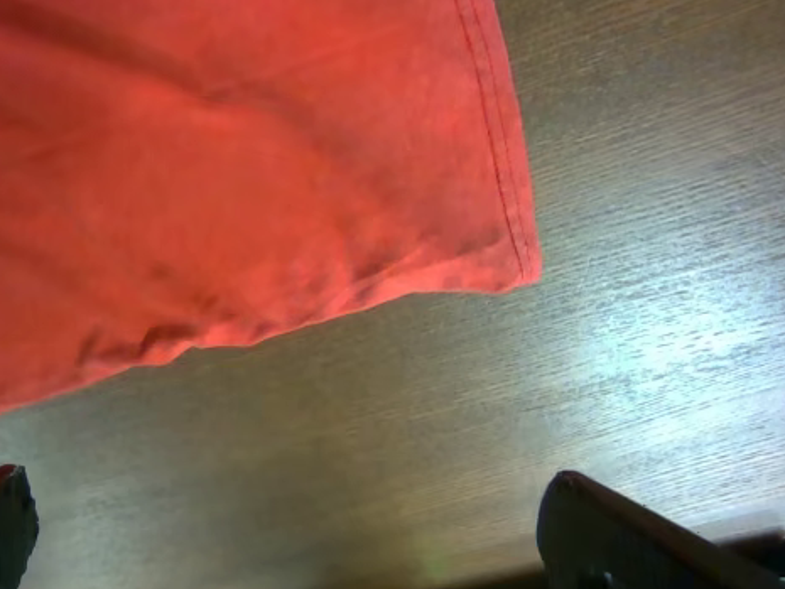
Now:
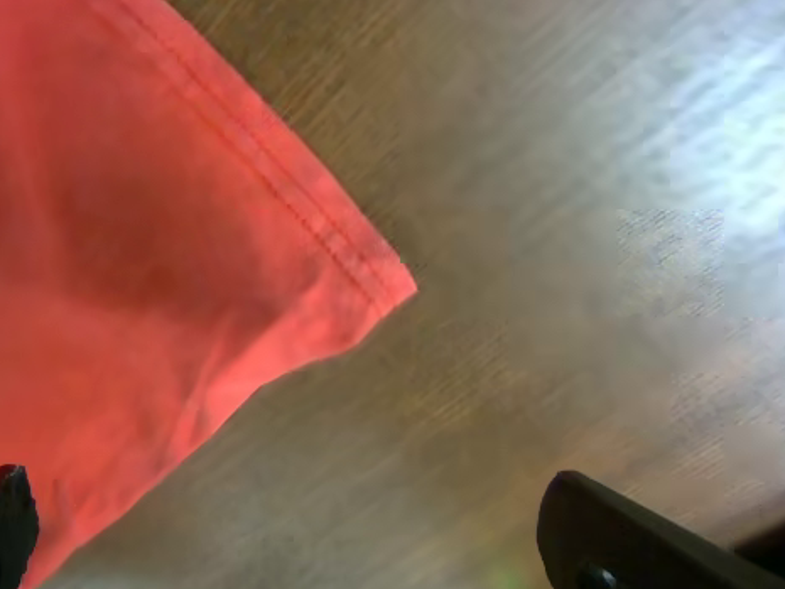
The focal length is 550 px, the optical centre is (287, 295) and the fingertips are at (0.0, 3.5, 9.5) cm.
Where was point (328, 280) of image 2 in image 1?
[503, 246]
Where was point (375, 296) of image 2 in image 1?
[524, 269]
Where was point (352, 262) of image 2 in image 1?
[520, 243]
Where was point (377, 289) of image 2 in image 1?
[526, 266]
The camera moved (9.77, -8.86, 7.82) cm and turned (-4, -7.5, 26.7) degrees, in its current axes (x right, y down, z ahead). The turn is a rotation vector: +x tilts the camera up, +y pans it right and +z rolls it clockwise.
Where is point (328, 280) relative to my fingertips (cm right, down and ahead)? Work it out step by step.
In image 1: (503, 246)
Lens distortion: small
Without the rotation = (503, 246) rotated by (4, 7.5, -26.7) degrees = (534, 88)
Parallax in x = 534 - 328 = 206 px
Pixels from centre = 534 - 287 = 247 px
Depth = (focal length × move right - pixels from centre × move ahead) / parallax = (550 × 9.77 - 247 × 7.82) / 206 = (5373.5 - 1931.54) / 206 = 3441.96 / 206 = 16.7 cm
Right of the camera = (x - centre x) × depth / focal length = (328 - 287) × 16.7 / 550 = 1.2 cm
Down from the camera = (y - centre y) × depth / focal length = (280 - 295) × 16.7 / 550 = -0.5 cm
From the fingertips = (right, down, depth) - fingertips = (1.2, -0.5, 16.7) - (0.0, 3.5, 9.5) = (1.2, -4.0, 7.2) cm
Between the fingers? no
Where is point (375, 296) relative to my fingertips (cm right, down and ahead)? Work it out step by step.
In image 1: (524, 269)
Lens distortion: small
Without the rotation = (524, 269) rotated by (4, 7.5, -26.7) degrees = (566, 99)
Parallax in y = 99 - 296 = -197 px
Pixels from centre = 99 - 295 = -196 px
Depth = (focal length × move down - pixels from centre × move ahead) / parallax = (550 × (-8.86) - (-196) × 7.82) / (-197) = (-4873 - (-1532.72)) / (-197) = -3340.28 / (-197) = 17.0 cm
Right of the camera = (x - centre x) × depth / focal length = (375 - 287) × 17.0 / 550 = 2.7 cm
Down from the camera = (y - centre y) × depth / focal length = (296 - 295) × 17.0 / 550 = 0.0 cm
From the fingertips = (right, down, depth) - fingertips = (2.7, 0.0, 17.0) - (0.0, 3.5, 9.5) = (2.7, -3.5, 7.5) cm
Between the fingers? no
